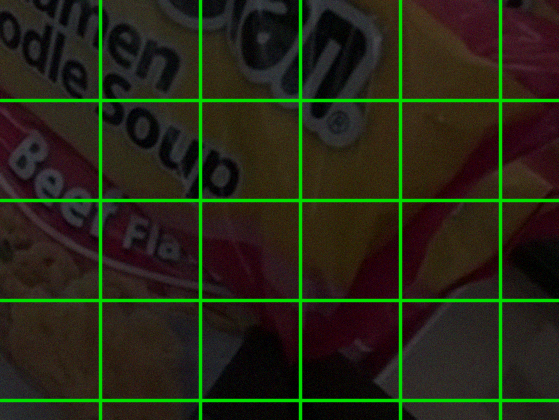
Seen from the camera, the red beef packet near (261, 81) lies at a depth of 10 centimetres.
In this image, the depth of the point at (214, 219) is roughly 10 centimetres.
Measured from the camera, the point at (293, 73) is 10 centimetres away.
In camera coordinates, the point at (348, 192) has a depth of 9 centimetres.
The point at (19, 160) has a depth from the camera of 12 centimetres.
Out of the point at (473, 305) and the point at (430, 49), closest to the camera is the point at (430, 49).
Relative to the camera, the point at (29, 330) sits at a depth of 12 centimetres.
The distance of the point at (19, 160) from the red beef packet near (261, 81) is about 5 centimetres.
